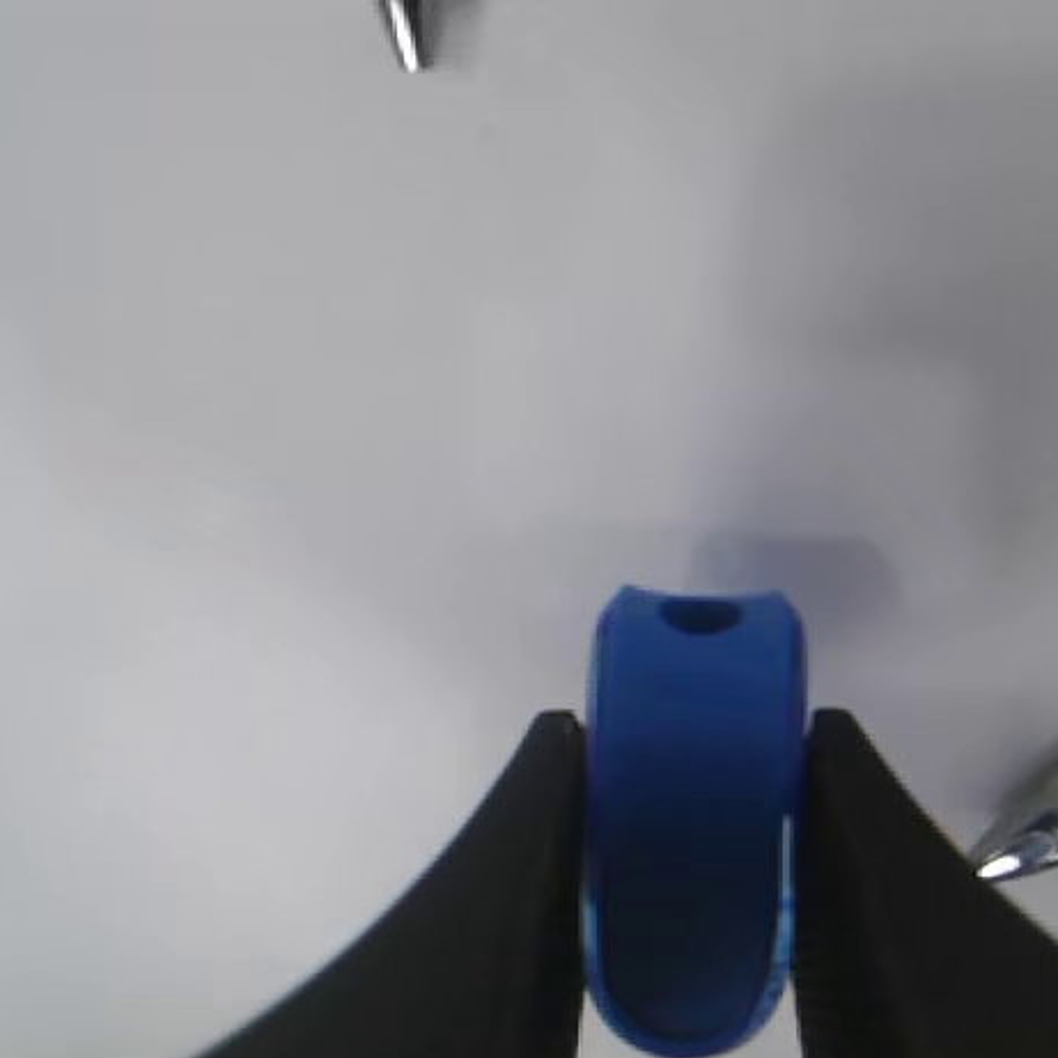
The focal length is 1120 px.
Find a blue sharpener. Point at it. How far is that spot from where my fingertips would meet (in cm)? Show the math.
Where the fingertips would meet: pixel (684, 742), depth ≈ 12.1 cm
Blue sharpener: pixel (698, 682), depth ≈ 9.9 cm
Ahead = object depth − fingertip depth = 9.9 − 12.1 = -2.2 cm
Right of the fingertips ≈ 0.1 cm
Down from the fingertips ≈ -1.0 cm
Distance = √(ahead² + right² + down²) = √((-2.2)² + 0.1² + (-1.0)²) = 2.4 cm
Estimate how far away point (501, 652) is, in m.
0.150
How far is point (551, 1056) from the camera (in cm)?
8.6
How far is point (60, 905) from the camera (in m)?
0.185
